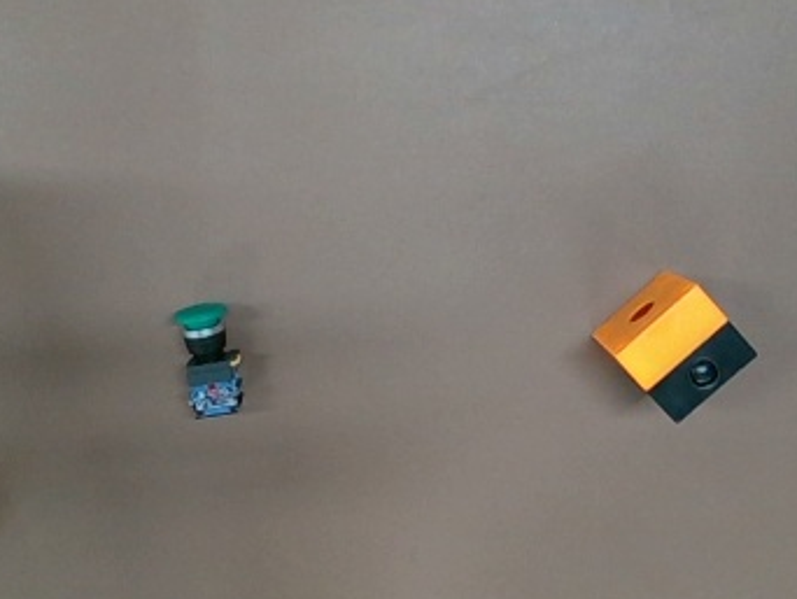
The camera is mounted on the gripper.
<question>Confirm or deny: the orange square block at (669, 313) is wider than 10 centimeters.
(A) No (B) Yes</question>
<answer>A</answer>
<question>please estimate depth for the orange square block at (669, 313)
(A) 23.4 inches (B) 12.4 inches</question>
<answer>A</answer>
